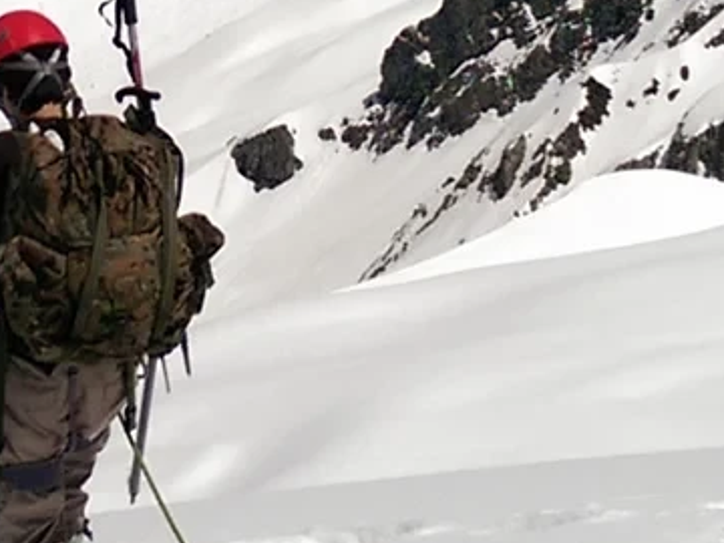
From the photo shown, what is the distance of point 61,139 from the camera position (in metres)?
6.68

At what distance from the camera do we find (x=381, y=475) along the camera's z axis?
1487 cm

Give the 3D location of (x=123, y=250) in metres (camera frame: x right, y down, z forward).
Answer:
(-0.76, -0.07, 6.70)

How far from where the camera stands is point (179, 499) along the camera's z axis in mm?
16347

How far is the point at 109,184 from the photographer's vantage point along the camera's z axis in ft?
21.9

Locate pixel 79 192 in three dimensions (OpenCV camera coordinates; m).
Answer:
(-0.90, -0.25, 6.63)

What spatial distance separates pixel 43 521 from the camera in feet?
22.4

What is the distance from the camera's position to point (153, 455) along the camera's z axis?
18477 mm

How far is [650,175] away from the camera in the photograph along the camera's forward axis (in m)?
29.7

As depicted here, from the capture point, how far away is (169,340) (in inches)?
278

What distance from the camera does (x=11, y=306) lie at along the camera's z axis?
6.63 m

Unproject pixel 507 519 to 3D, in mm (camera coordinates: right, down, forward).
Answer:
(528, 943, 8297)
